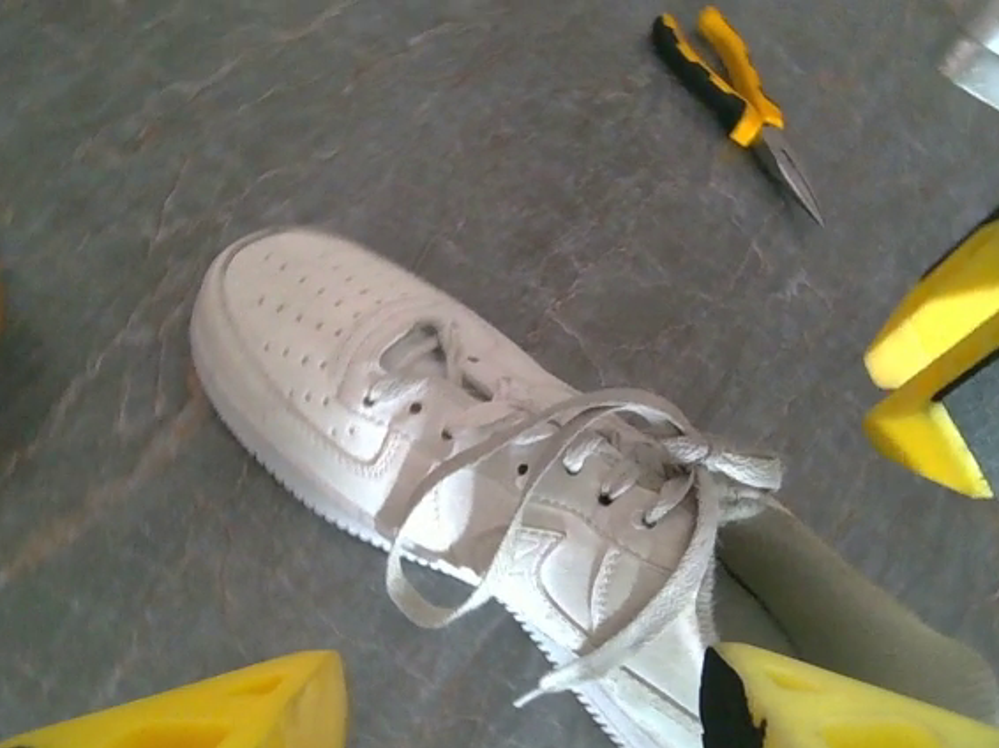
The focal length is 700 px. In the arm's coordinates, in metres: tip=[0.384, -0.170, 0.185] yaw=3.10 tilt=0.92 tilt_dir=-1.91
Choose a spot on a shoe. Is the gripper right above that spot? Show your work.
Shoe: at (579, 507)
Going straight down, the gripper lands at: (357, 711)
Offset right in the image ≈ 0.045 m
Offset up in the image ≈ 0.051 m
Image right, in the arm's axes = (cos(yaw), sin(yaw)) = (cos(3.10), sin(3.10)) = (-0.999, 0.042)
Image up, in the arm's axes = (-sin(yaw), cos(yaw)) = (-0.042, -0.999)
Move = offset right · image right + offset up · image up = 0.045 · (-0.999, 0.042) + 0.051 · (-0.042, -0.999) = (-0.047, -0.049) m
Target = tip + move = (0.384, -0.170) + (-0.047, -0.049) = (0.337, -0.219) m
Distance to move = √((-0.047)² + (-0.049)²) = 0.068 m
Lined up (within 0.02 m)? 0.068 ≥ 0.02, so no
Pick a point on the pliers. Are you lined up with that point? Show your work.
Pliers: at (740, 104)
Going straight down, the gripper lands at: (357, 711)
Offset right in the image ≈ 0.192 m
Offset up in the image ≈ 0.328 m
Image right, in the arm's axes = (cos(yaw), sin(yaw)) = (cos(3.10), sin(3.10)) = (-0.999, 0.042)
Image up, in the arm's axes = (-sin(yaw), cos(yaw)) = (-0.042, -0.999)
Move = offset right · image right + offset up · image up = 0.192 · (-0.999, 0.042) + 0.328 · (-0.042, -0.999) = (-0.206, -0.320) m
Target = tip + move = (0.384, -0.170) + (-0.206, -0.320) = (0.178, -0.490) m
Distance to move = √((-0.206)² + (-0.320)²) = 0.381 m
Lined up (within 0.02 m)? 0.381 ≥ 0.02, so no
